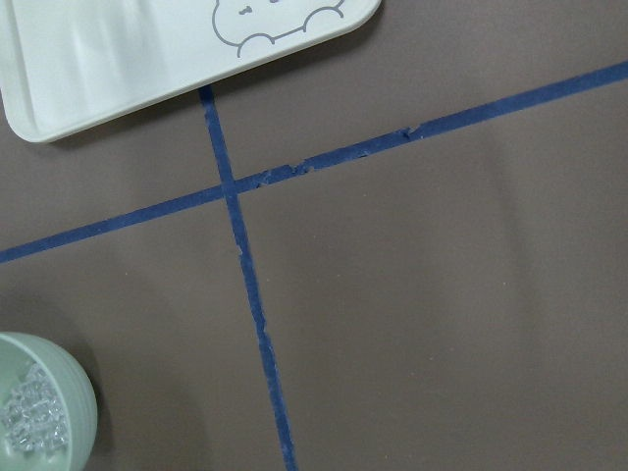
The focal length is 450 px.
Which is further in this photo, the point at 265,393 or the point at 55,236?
the point at 55,236

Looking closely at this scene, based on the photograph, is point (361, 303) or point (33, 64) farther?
point (33, 64)

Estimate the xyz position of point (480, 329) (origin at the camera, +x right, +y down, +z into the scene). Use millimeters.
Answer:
(104, 60, 286)

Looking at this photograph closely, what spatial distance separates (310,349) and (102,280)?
0.175m

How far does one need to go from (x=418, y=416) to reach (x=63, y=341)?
281 mm

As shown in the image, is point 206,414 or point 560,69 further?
point 206,414

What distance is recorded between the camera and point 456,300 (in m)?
0.290

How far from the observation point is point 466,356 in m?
0.288

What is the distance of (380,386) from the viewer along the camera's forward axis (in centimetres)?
30.2

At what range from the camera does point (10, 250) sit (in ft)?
1.244

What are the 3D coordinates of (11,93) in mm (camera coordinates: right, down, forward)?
(-246, -114, 366)

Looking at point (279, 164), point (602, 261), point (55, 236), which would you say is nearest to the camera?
point (602, 261)

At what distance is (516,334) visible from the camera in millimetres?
281

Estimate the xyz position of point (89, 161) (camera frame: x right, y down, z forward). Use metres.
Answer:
(-0.178, -0.057, 0.358)

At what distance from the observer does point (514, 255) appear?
0.281 meters

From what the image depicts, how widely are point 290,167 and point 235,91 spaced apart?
69mm

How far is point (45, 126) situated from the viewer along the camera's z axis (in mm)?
363

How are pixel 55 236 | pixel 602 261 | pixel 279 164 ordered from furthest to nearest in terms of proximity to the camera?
pixel 55 236
pixel 279 164
pixel 602 261

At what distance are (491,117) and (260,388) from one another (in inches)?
9.41

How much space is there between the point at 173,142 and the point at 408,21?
187 millimetres

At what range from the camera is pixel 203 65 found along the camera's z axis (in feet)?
1.080

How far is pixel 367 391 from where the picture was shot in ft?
0.997

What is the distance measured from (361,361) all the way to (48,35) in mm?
355
